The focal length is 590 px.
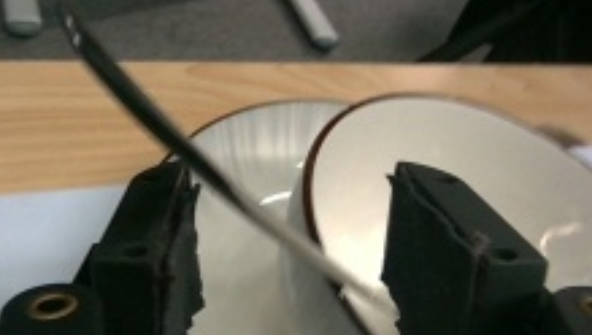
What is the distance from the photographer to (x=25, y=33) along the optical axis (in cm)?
119.4

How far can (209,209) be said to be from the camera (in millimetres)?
199

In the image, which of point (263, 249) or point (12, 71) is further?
point (12, 71)

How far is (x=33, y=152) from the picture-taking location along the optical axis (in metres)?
0.23

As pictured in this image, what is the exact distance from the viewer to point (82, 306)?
6.6 centimetres

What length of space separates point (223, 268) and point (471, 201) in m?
0.11

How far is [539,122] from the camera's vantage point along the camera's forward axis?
0.40m

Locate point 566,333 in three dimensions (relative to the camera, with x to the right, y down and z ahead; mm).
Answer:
(30, 19, 68)

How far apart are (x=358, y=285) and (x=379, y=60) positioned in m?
1.53

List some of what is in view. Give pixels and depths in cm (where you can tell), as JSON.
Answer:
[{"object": "bowl", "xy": [531, 193], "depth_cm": 19.2}, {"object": "spoon handle", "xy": [139, 98]}]

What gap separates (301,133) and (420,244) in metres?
0.14

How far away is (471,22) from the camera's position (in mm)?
1540

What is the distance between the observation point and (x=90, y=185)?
0.23 meters

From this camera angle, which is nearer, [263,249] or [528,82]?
[263,249]

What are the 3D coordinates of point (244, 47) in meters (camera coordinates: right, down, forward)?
(-0.129, -0.292, 1.439)

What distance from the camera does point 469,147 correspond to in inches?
7.46

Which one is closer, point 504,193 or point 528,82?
point 504,193

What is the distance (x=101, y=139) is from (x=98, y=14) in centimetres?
119.2
